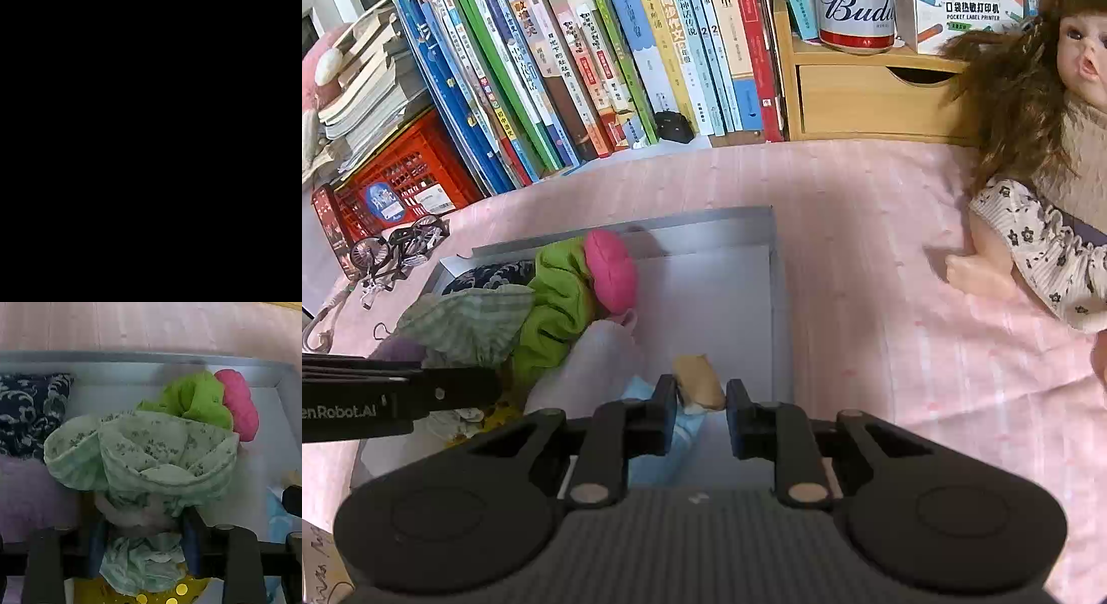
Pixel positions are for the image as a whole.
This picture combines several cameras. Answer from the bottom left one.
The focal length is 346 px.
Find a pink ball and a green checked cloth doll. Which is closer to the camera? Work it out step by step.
Pink ball: at (241, 407), depth ≈ 20.6 cm
Green checked cloth doll: at (149, 453), depth ≈ 13.5 cm
Comparison: 13.5 < 20.6
Answer: green checked cloth doll
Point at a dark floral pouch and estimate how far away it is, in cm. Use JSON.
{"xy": [15, 411], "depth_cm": 18.9}
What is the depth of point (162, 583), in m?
0.134
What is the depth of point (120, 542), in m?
0.131
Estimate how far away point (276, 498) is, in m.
0.239
